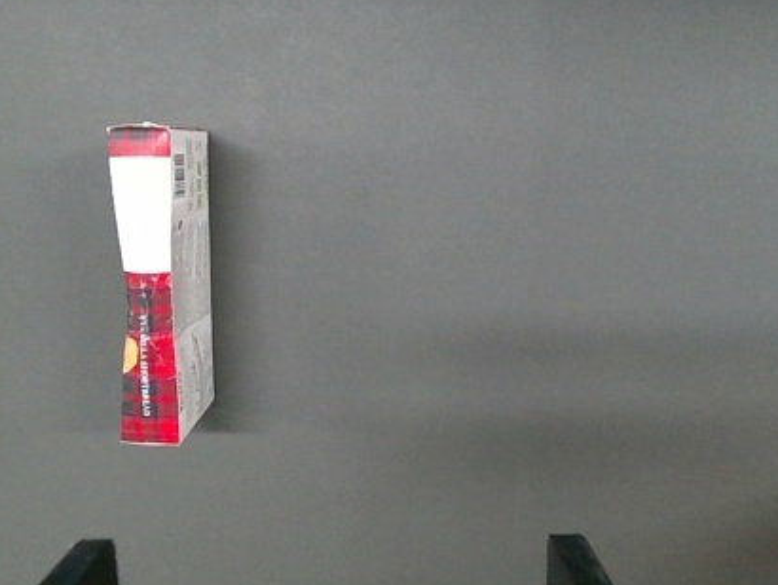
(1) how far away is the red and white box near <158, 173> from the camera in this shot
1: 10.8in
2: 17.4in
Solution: 2
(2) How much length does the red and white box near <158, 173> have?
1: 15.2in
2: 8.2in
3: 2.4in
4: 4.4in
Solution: 2
